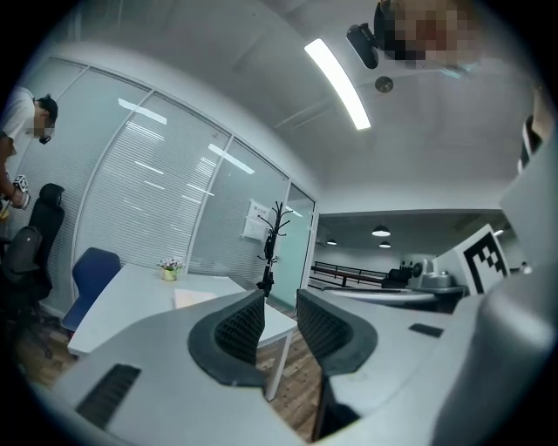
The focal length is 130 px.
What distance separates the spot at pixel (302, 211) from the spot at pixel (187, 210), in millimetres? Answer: Approximately 1841 millimetres
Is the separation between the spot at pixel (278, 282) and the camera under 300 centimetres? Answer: Yes
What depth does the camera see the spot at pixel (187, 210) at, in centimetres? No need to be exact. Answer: Approximately 108 centimetres
